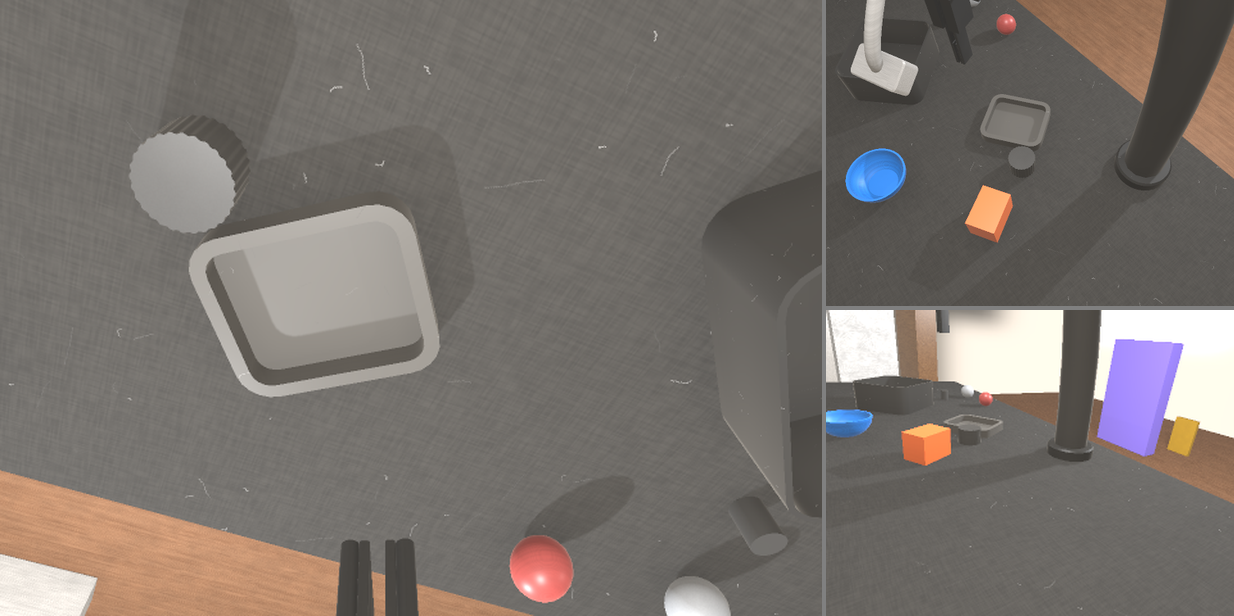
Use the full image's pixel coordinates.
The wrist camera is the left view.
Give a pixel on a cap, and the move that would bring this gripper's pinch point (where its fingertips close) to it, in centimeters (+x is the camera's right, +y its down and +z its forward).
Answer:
(190, 174), offset (-8.6, -10.7, 12.7)

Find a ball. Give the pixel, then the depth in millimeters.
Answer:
[541, 568], 375 millimeters

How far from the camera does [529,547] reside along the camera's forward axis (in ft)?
1.268

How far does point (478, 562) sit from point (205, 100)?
1.167 ft

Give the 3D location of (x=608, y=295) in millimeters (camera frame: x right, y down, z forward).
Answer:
(103, -7, 307)

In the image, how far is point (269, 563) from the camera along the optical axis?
5.880 ft

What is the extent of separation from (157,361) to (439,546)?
9.22 inches

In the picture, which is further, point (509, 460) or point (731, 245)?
point (509, 460)

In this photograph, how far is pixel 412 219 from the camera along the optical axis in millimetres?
272

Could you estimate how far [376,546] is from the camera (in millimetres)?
413

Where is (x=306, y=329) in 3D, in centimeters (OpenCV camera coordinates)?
(-5.7, 1.2, 31.1)

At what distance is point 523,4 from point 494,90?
0.034 m

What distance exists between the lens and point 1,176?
0.870 feet

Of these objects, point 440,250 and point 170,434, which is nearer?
point 440,250

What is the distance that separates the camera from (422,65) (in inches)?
9.69

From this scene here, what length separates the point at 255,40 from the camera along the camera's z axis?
0.239 m

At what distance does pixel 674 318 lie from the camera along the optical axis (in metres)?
0.316

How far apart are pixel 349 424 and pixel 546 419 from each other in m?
0.119

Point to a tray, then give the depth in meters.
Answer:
[318,295], 0.300 meters
